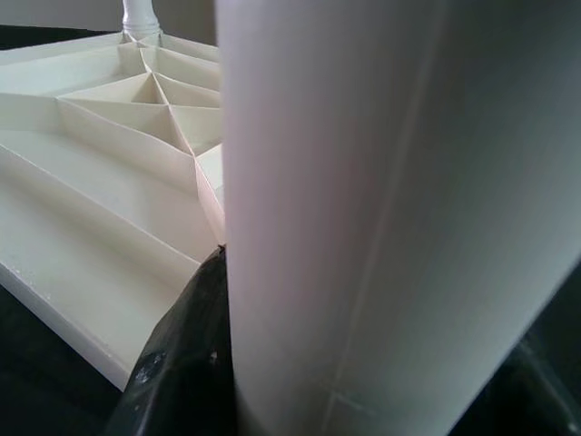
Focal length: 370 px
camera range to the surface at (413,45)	38 mm
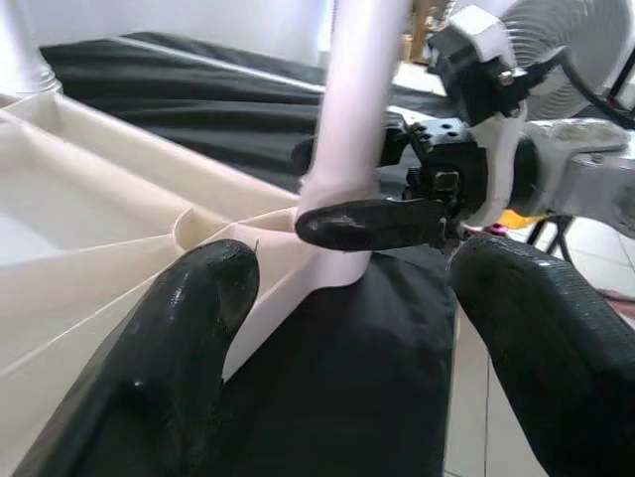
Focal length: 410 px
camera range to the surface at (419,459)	212 mm
